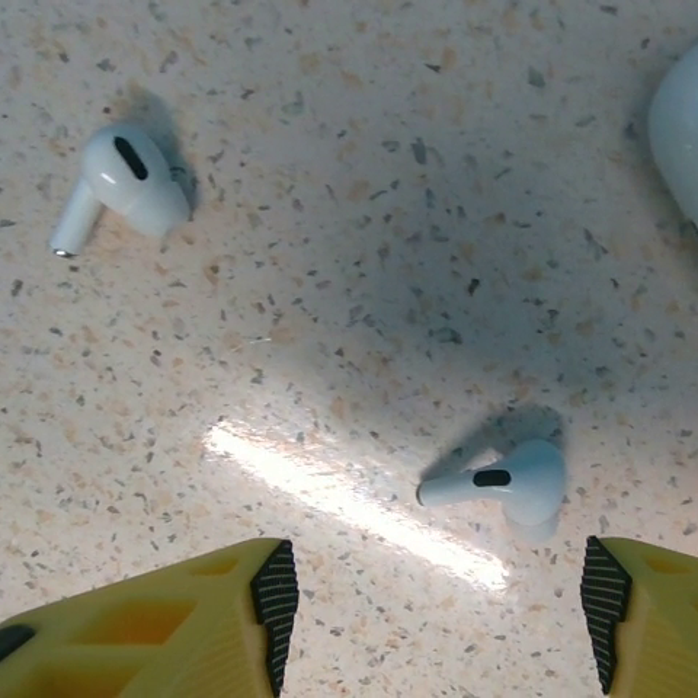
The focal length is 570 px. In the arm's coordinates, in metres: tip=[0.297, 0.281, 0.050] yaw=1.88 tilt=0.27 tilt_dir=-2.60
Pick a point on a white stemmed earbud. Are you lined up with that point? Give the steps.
White stemmed earbud: at (525, 480)
Going straight down, the gripper lands at: (447, 474)
Offset right in the picture ≈ 0.017 m
Offset up in the picture ≈ 0.002 m
Picture right, in the arm's axes = (cos(yaw), sin(yaw)) = (cos(1.88), sin(1.88)) = (-0.304, 0.953)
Picture up, in the arm's axes = (-sin(yaw), cos(yaw)) = (-0.953, -0.304)
Move = offset right · picture right + offset up · picture up = 0.017 · (-0.304, 0.953) + 0.002 · (-0.953, -0.304) = (-0.007, 0.016) m
New position = tip + move = (0.297, 0.281) + (-0.007, 0.016) = (0.290, 0.297) m
Length of the move = √((-0.007)² + 0.016²) = 0.017 m
Lined up (within 0.02 m)? 0.017 < 0.02, so yes
